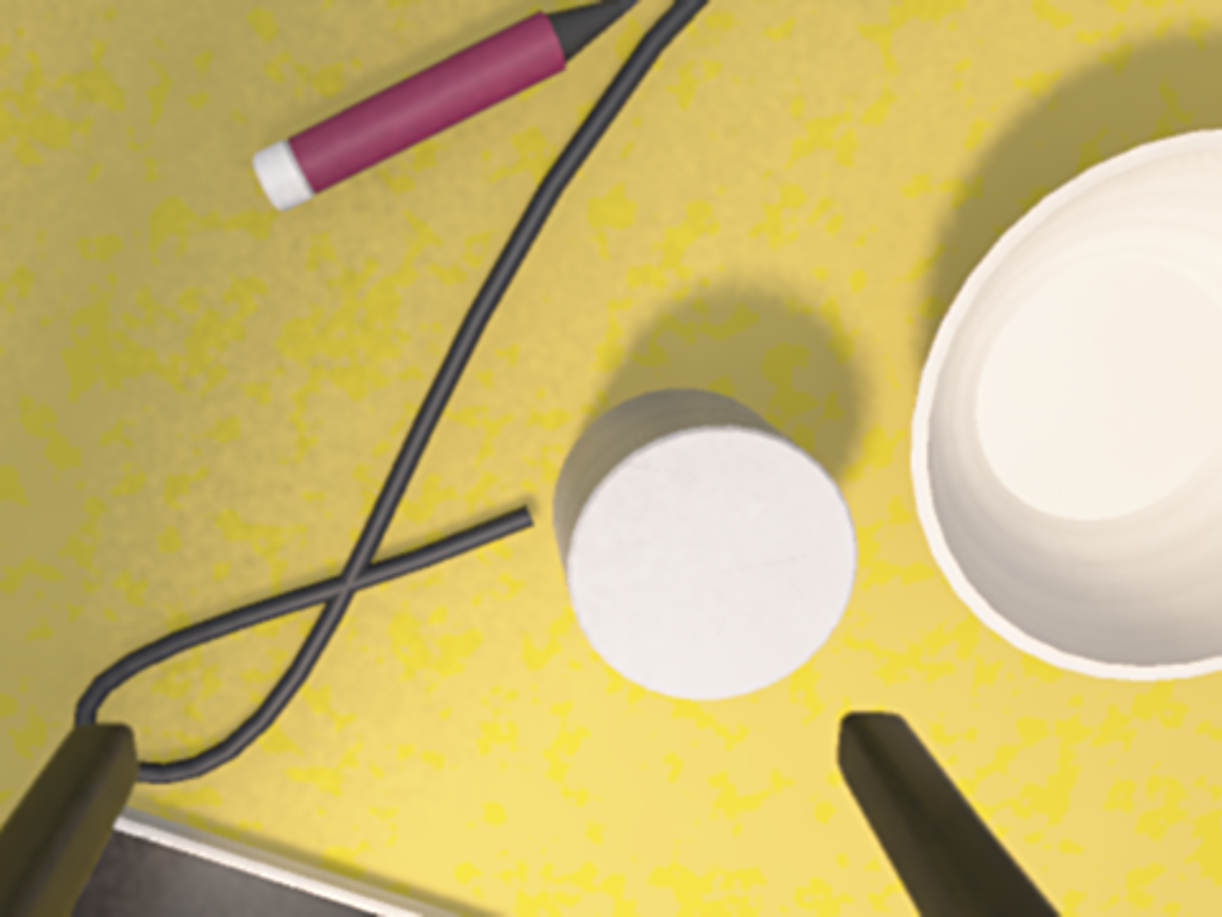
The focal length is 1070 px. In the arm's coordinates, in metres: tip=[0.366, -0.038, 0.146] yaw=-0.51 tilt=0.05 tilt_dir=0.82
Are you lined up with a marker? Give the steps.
Marker: pixel (431, 100)
Spot straight below the gripper: (472, 423)
Error right in the image ≈ -0.008 m
Error up in the image ≈ 0.069 m
Image right, in the arm's axes = (cos(yaw), sin(yaw)) = (cos(-0.51), sin(-0.51)) = (0.873, -0.488)
Image up, in the arm's axes = (-sin(yaw), cos(yaw)) = (0.488, 0.873)
Move = error right × image right + error up × image up = -0.008 × (0.873, -0.488) + 0.069 × (0.488, 0.873) = (0.027, 0.064) m
Goal = tip + move = (0.366, -0.038) + (0.027, 0.064) = (0.393, 0.026) m
Length of the move = √(0.027² + 0.064²) = 0.069 m
Lined up (within 0.02 m)? 0.069 ≥ 0.02, so no
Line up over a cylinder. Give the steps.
Cylinder: pixel (701, 543)
Spot straight below the gripper: (472, 423)
Error right in the image ≈ 0.045 m
Error up in the image ≈ -0.016 m
Image right, in the arm's axes = (cos(yaw), sin(yaw)) = (cos(-0.51), sin(-0.51)) = (0.873, -0.488)
Image up, in the arm's axes = (-sin(yaw), cos(yaw)) = (0.488, 0.873)
Move = error right × image right + error up × image up = 0.045 × (0.873, -0.488) + (-0.016) × (0.488, 0.873) = (0.031, -0.036) m
Goal = tip + move = (0.366, -0.038) + (0.031, -0.036) = (0.397, -0.074) m
Length of the move = √(0.031² + (-0.036)²) = 0.048 m
Lined up before the move (within 0.02 m)? 0.048 ≥ 0.02, so no
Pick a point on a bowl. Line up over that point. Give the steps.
Bowl: pixel (1129, 416)
Spot straight below the gripper: (472, 423)
Error right in the image ≈ 0.149 m
Error up in the image ≈ 0.001 m
Image right, in the arm's axes = (cos(yaw), sin(yaw)) = (cos(-0.51), sin(-0.51)) = (0.873, -0.488)
Image up, in the arm's axes = (-sin(yaw), cos(yaw)) = (0.488, 0.873)
Move = error right × image right + error up × image up = 0.149 × (0.873, -0.488) + 0.001 × (0.488, 0.873) = (0.131, -0.072) m
Goal = tip + move = (0.366, -0.038) + (0.131, -0.072) = (0.497, -0.110) m
Length of the move = √(0.131² + (-0.072)²) = 0.149 m
Lined up before the move (within 0.02 m)? 0.149 ≥ 0.02, so no
